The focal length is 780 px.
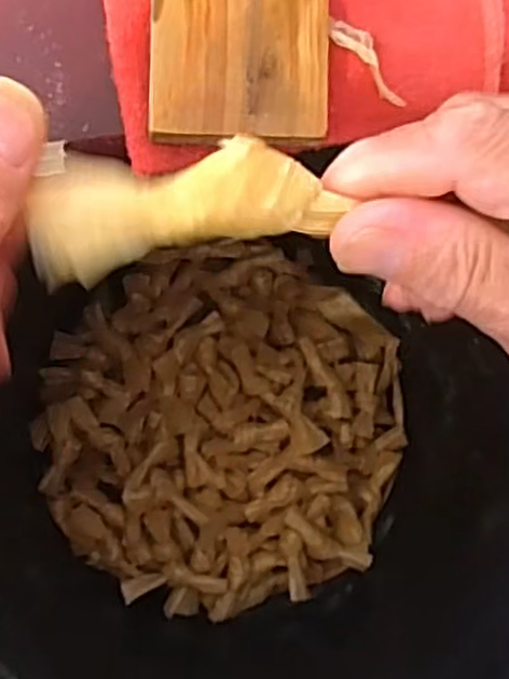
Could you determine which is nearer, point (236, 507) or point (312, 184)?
point (312, 184)

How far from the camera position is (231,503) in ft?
1.890

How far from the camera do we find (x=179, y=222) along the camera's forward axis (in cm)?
17.9

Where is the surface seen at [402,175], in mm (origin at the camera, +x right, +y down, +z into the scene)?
(34, -38, 179)

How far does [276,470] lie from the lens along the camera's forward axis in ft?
1.885

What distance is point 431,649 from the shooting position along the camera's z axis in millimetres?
476

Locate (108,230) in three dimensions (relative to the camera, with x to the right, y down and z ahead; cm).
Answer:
(-3.3, -2.5, 17.4)

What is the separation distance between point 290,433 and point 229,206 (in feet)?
1.299

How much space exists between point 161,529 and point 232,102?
1.232 ft

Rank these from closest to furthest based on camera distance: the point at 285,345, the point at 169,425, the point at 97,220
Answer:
the point at 97,220, the point at 169,425, the point at 285,345

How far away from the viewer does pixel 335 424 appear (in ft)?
1.970

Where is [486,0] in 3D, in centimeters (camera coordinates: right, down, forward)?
(8.3, -12.2, 27.8)

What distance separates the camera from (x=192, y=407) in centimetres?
55.4

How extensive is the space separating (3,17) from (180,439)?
343mm

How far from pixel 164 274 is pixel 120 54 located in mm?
321

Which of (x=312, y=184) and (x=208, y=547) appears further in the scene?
(x=208, y=547)

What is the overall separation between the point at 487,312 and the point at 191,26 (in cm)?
14.5

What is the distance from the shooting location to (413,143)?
0.176m

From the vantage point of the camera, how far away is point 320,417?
1.964 feet

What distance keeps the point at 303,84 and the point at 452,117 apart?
99mm

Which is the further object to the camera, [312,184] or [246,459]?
[246,459]

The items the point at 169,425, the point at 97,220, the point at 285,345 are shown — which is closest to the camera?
the point at 97,220

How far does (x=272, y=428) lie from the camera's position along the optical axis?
562 mm
